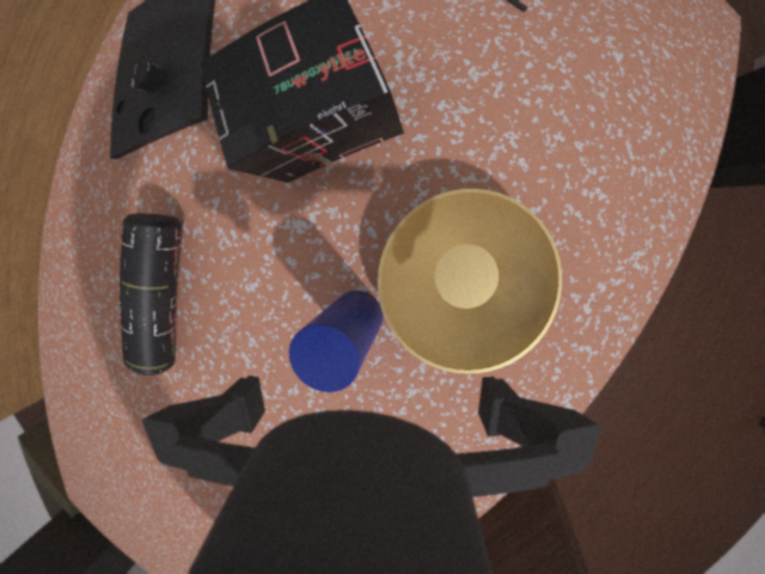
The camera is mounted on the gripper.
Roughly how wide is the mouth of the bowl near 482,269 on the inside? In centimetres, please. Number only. 10.7
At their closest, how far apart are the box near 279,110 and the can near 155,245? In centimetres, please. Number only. 9.4
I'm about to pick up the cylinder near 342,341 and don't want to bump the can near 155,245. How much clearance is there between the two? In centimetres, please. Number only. 13.5
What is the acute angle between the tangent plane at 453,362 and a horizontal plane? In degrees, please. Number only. 55
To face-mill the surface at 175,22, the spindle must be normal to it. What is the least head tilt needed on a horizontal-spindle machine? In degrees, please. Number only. 90
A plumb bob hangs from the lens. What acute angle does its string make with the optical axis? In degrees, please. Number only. 14
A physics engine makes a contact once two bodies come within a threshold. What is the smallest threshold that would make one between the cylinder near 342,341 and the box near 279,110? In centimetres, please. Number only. 8.9
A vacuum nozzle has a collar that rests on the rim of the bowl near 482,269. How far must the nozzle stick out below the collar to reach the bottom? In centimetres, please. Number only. 3.2
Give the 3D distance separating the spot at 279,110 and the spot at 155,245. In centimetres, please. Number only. 14.9
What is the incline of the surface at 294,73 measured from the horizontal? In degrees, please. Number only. 0
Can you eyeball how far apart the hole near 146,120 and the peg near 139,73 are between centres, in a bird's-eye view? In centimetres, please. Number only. 4.2
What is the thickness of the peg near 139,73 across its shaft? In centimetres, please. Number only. 2.8
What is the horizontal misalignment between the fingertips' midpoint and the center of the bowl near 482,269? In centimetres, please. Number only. 5.8
